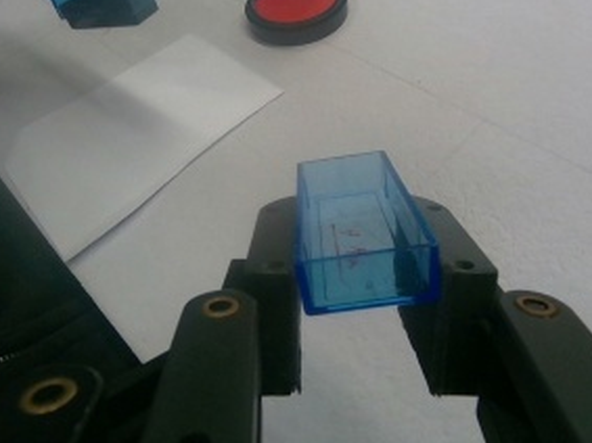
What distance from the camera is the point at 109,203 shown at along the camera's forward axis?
9.50 inches

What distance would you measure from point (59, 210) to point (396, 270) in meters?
0.219

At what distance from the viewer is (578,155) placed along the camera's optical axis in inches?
8.33

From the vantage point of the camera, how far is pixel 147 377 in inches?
2.60

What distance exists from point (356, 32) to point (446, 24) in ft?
0.185

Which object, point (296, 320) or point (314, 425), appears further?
point (314, 425)

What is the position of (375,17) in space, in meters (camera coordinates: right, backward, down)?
(0.053, -0.294, -0.135)

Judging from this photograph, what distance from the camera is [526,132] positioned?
22.4cm

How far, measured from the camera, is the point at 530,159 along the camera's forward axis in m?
0.215

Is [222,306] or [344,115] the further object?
[344,115]

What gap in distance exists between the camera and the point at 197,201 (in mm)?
233

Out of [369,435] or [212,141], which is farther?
[212,141]

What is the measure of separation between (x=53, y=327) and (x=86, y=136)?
0.372 feet

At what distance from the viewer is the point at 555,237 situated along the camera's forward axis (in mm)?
191

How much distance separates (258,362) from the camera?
65 millimetres

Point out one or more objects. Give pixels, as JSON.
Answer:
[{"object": "clear blue cap", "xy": [365, 232]}]

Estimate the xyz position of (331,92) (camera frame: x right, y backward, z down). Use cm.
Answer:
(2.1, -26.1, -7.5)

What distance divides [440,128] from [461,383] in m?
0.180
